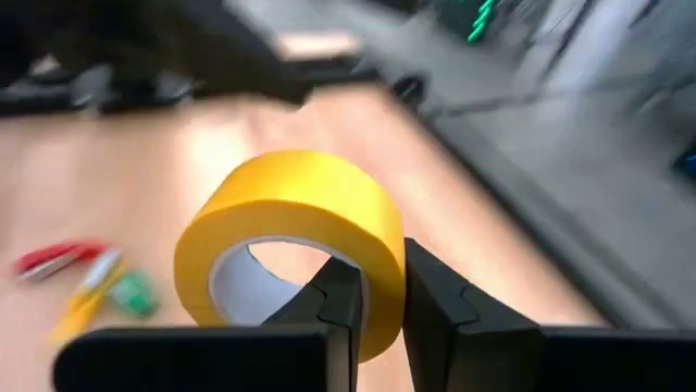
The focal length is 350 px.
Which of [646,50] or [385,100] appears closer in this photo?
[385,100]

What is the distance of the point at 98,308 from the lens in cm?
27.7

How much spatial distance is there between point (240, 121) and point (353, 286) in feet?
1.45

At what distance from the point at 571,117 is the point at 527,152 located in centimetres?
70.3

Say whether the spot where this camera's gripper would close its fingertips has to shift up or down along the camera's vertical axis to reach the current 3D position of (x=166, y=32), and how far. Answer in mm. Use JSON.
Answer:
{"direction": "up", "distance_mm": 68}

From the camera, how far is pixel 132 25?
0.11m

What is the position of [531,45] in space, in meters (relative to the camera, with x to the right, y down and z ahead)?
(1.709, -1.399, 3.254)

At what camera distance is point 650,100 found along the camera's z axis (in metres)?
2.73

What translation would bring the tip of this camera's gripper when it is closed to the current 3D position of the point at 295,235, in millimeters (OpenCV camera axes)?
(-23, -9, -22)

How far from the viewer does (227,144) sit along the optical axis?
0.44 m

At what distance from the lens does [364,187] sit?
0.328 ft

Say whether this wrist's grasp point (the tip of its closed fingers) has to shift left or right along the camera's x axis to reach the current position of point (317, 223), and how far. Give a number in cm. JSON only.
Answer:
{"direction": "left", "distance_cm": 1.8}

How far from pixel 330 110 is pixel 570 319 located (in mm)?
390

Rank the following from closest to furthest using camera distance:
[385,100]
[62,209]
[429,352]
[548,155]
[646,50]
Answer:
1. [429,352]
2. [62,209]
3. [385,100]
4. [548,155]
5. [646,50]

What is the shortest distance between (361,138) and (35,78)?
415 mm

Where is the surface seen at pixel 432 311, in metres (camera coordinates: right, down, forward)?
(0.017, 0.023, 0.071)

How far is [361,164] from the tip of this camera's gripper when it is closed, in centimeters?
34.4

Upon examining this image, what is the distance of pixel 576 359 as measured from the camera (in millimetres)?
34

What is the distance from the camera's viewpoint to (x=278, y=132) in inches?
18.46

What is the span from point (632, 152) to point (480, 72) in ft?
3.88

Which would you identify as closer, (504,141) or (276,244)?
(276,244)

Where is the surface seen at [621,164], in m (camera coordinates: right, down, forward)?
(1.718, -0.195, 2.191)

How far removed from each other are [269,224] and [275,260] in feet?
0.84

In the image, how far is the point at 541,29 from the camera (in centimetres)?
312.9

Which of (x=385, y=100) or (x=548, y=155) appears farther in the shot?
(x=548, y=155)

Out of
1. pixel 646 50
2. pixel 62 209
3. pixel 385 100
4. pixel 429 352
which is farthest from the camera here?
pixel 646 50

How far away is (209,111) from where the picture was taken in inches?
18.85
